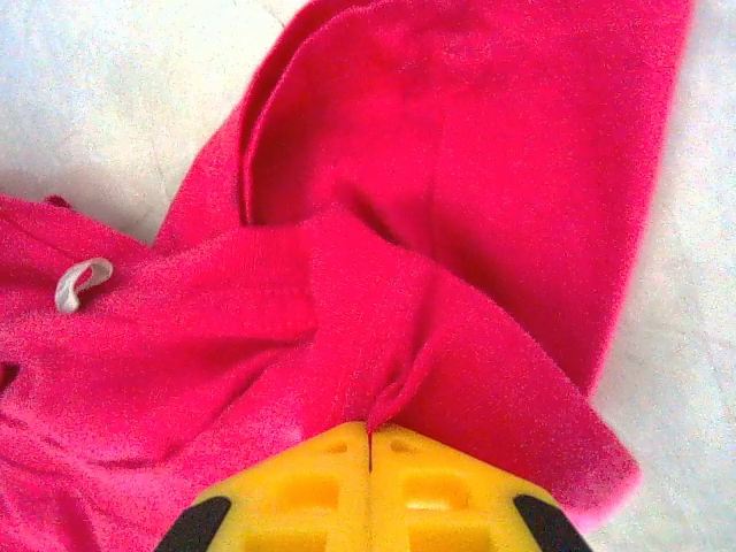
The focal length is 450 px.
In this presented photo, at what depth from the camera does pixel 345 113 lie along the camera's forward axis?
10.4 centimetres

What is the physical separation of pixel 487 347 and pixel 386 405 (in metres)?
0.023

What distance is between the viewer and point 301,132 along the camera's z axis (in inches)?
4.21

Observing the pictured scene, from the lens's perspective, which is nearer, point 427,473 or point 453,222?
point 427,473

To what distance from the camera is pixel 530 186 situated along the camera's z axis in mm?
94

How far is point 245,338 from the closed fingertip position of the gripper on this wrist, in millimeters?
41

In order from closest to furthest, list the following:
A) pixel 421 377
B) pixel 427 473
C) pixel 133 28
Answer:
1. pixel 427 473
2. pixel 421 377
3. pixel 133 28

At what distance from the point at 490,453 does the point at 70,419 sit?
109mm

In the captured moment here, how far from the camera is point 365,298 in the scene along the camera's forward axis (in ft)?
0.319

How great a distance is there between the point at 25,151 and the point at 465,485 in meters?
0.191

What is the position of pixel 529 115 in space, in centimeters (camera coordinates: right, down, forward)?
(3.4, -3.3, 9.3)

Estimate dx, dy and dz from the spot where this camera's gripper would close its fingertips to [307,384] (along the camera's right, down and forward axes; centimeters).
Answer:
(-1.4, -1.1, 1.0)

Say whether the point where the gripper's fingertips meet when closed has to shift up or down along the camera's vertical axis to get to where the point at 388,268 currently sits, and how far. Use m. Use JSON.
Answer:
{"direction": "up", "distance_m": 0.037}

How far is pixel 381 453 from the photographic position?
0.249 feet

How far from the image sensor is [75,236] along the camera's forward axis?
139 millimetres

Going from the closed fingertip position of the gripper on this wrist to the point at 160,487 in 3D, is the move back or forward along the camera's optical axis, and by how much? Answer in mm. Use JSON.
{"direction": "forward", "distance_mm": 28}

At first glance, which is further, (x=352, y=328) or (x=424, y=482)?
(x=352, y=328)

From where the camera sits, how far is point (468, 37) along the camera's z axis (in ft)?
0.304

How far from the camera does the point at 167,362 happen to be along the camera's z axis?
11.8cm

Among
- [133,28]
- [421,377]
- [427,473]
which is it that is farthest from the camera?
[133,28]

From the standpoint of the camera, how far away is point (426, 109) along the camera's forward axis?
0.100 meters

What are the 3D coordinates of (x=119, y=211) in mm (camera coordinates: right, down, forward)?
(-84, -23, 155)

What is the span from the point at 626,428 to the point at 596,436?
0.018 m

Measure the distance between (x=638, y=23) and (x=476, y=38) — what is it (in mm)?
29

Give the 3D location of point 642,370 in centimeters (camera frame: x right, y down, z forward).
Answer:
(6.1, 2.0, 9.8)

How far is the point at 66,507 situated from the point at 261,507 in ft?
0.417
